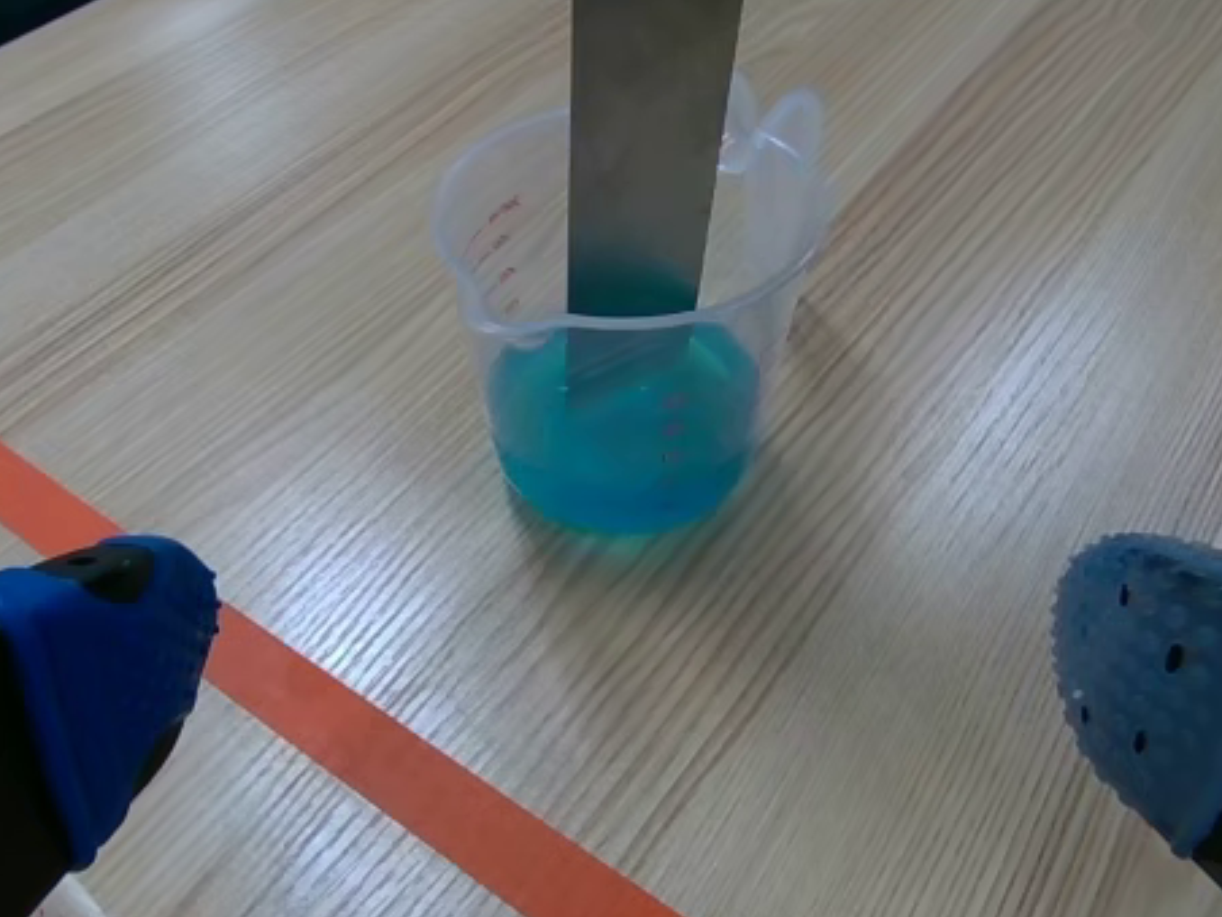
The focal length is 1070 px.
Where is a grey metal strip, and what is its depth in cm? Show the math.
Location: (652, 112)
Opposite edges: (571, 87), (728, 92)
Size in pixels = sqrt((728 - 571)^2 + (92 - 87)^2) = 157 px
Physical size: about 3.3 cm
Distance from the camera = focal length * physical size / size in pixels = 1070 * 3.3 / 157 = 22.5 cm
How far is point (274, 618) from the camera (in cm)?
27.9
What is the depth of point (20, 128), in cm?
45.5
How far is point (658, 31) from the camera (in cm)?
20.5
